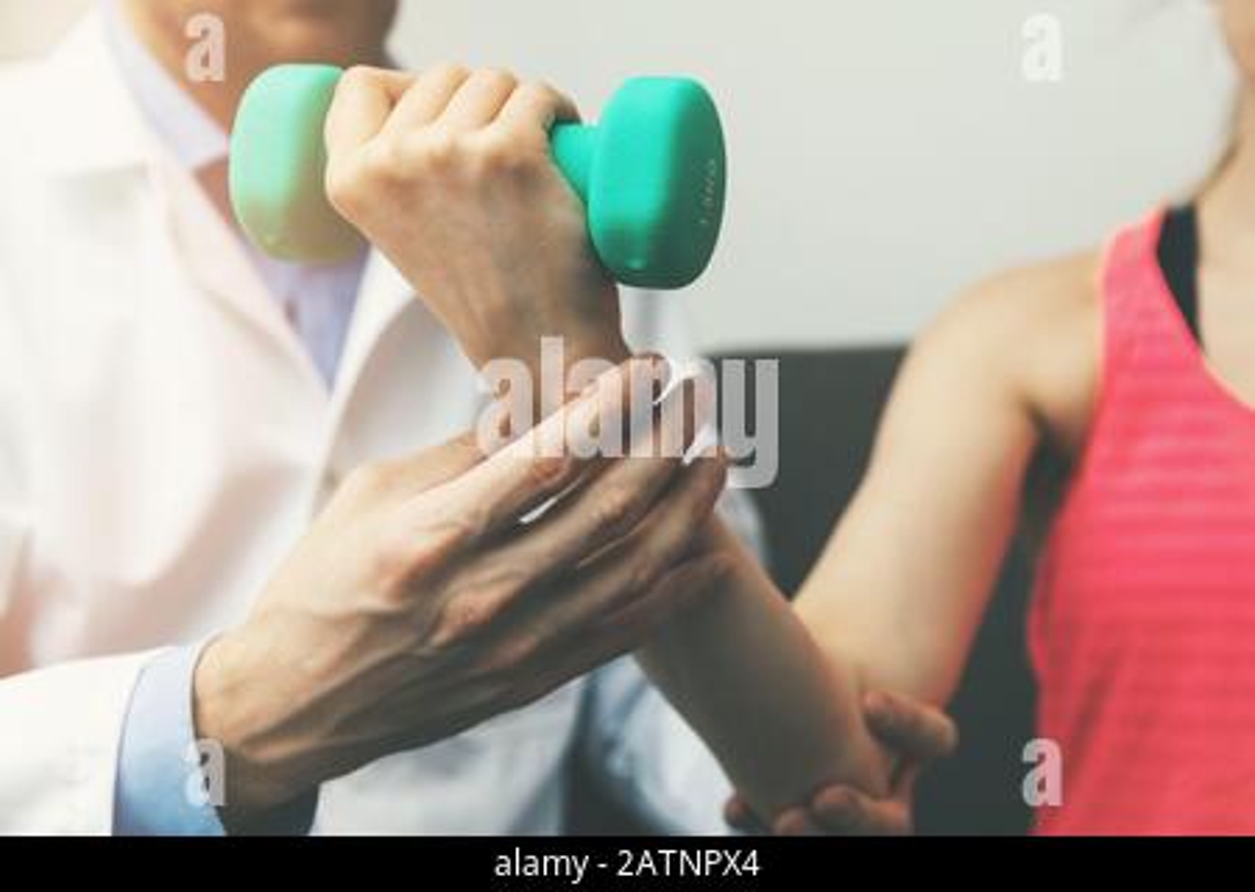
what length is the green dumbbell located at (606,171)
0.175 m.
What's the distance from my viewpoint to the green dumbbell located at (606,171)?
0.958 m.
